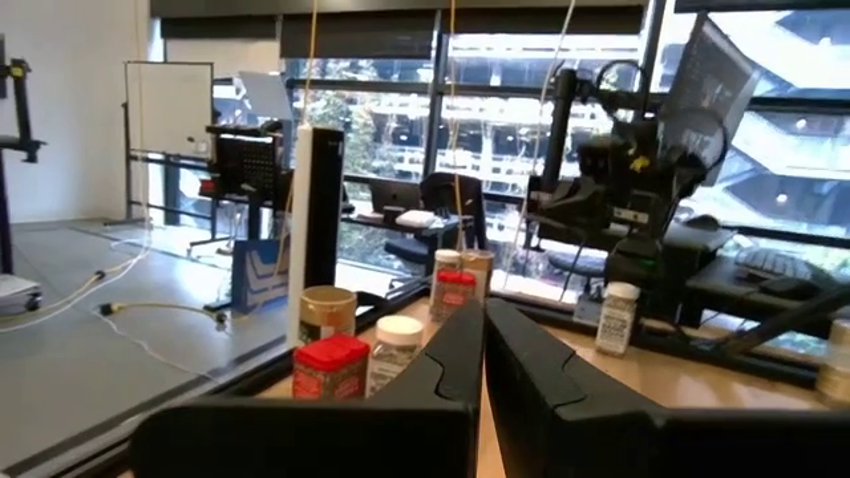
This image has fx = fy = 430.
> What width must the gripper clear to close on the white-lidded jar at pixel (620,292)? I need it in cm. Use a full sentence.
The estimated width of the white-lidded jar at pixel (620,292) is 4.6 centimeters.
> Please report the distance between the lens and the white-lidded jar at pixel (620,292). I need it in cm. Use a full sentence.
Along the camera's viewing axis, the white-lidded jar at pixel (620,292) is 64.5 centimeters out.
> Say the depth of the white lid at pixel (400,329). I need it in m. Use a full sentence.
The z-distance from the camera to the white lid at pixel (400,329) is 0.400 meters.
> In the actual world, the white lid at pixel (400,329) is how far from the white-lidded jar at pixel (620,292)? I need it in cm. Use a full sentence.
As the crow flies, the white lid at pixel (400,329) to the white-lidded jar at pixel (620,292) is 39.9 centimeters.
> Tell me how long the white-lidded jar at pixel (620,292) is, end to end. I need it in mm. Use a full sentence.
The estimate for the length of the white-lidded jar at pixel (620,292) is 107 millimeters.
